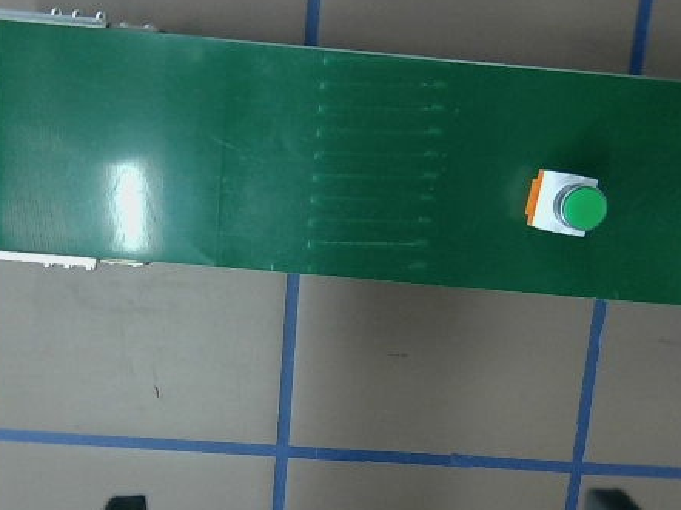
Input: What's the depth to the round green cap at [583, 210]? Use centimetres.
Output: 42.6cm.
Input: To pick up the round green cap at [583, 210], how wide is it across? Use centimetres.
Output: 2.6cm.
